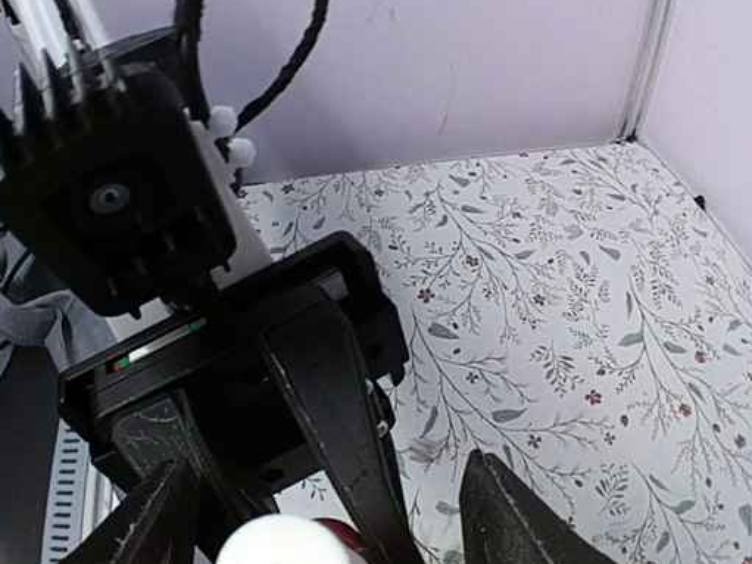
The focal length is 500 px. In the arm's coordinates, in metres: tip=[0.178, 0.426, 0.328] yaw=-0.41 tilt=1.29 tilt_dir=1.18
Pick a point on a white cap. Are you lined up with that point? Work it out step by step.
White cap: at (309, 550)
Going straight down, the gripper lands at: (326, 488)
Offset right in the picture ~ 0.000 m
Offset up in the picture ~ -0.023 m
Picture right, in the arm's axes = (cos(yaw), sin(yaw)) = (cos(-0.41), sin(-0.41)) = (0.917, -0.399)
Picture up, in the arm's axes = (-sin(yaw), cos(yaw)) = (0.399, 0.917)
Move = offset right * picture right + offset up * picture up = 0.000 * (0.917, -0.399) + (-0.023) * (0.399, 0.917) = (-0.009, -0.021) m
New position = tip + move = (0.178, 0.426) + (-0.009, -0.021) = (0.169, 0.405) m
Distance to move = sqrt((-0.009)**2 + (-0.021)**2) = 0.023 m
Lined up (within 0.02 m)? 0.023 >= 0.02, so no
